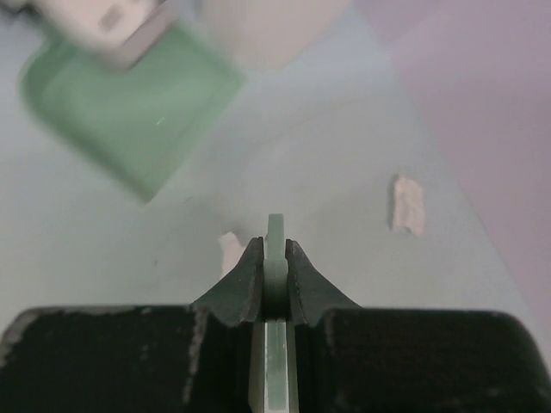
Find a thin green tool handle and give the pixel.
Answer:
(275, 229)

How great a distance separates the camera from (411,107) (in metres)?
0.605

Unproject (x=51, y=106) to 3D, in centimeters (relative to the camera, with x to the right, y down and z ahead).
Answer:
(-18.1, -8.2, 26.4)

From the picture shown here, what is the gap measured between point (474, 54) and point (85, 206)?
573 millimetres

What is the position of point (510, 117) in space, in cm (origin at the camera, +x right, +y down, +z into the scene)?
(35.0, -13.9, 50.4)

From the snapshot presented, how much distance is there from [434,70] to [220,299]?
2.004 ft

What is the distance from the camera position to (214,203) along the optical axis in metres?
0.392

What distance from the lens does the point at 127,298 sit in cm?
32.5

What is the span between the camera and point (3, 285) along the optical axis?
0.288 meters

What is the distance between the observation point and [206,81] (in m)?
0.306

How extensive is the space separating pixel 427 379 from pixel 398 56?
67.2cm

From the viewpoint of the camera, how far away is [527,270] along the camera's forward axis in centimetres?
57.1

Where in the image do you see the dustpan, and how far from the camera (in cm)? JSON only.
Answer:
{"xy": [129, 112], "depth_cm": 28.7}

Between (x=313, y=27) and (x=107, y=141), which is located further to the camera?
(x=313, y=27)

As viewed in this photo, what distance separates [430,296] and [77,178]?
1.574ft

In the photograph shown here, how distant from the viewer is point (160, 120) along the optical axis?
0.293m

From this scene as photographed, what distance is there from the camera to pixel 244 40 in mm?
425

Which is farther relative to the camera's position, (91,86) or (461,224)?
(461,224)

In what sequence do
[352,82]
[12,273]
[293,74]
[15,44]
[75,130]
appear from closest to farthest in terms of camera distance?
[75,130]
[12,273]
[15,44]
[293,74]
[352,82]
